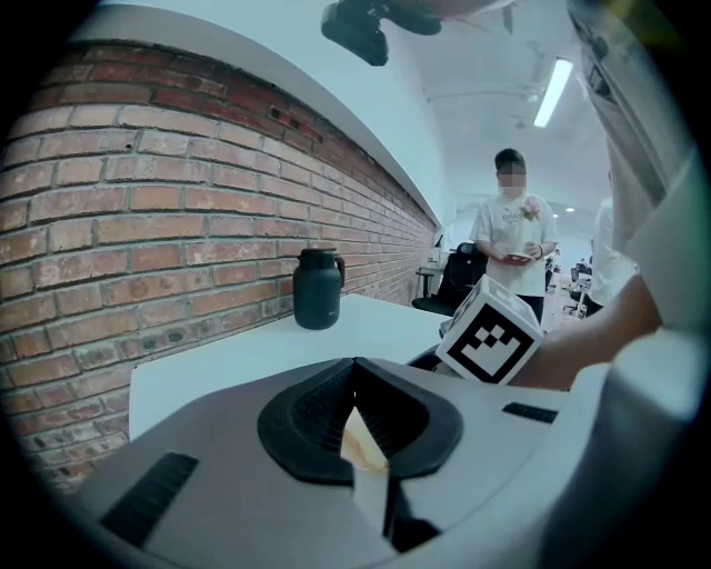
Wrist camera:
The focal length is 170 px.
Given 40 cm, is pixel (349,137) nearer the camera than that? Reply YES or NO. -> NO
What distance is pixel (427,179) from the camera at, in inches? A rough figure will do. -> Somewhere near 49 in.
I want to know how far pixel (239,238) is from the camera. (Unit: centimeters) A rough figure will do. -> Roughly 35 cm from the viewpoint.
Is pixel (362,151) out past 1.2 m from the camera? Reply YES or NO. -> NO
